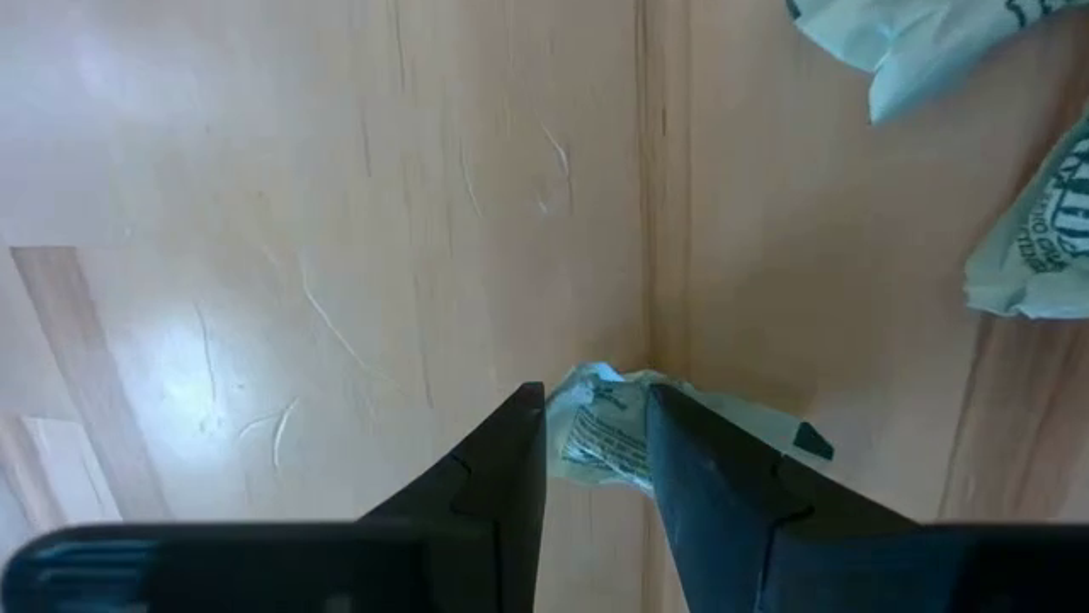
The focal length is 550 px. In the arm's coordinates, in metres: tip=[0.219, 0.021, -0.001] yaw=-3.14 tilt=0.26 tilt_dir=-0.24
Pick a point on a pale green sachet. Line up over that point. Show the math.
Pale green sachet: pixel (1026, 269)
Where the gripper would land: (600, 407)
Offset right in the picture ≈ 0.064 m
Offset up in the picture ≈ 0.032 m
Picture right, in the arm's axes = (cos(yaw), sin(yaw)) = (cos(-3.14), sin(-3.14)) = (-1.000, -0.002)
Picture up, in the arm's axes = (-sin(yaw), cos(yaw)) = (0.002, -1.000)
Move = offset right × picture right + offset up × picture up = 0.064 × (-1.000, -0.002) + 0.032 × (0.002, -1.000) = (-0.064, -0.032) m
Goal = tip + move = (0.219, 0.021) + (-0.064, -0.032) = (0.155, -0.011) m
Distance to move = √((-0.064)² + (-0.032)²) = 0.072 m
Lined up before the move (within 0.02 m)? 0.072 ≥ 0.02, so no
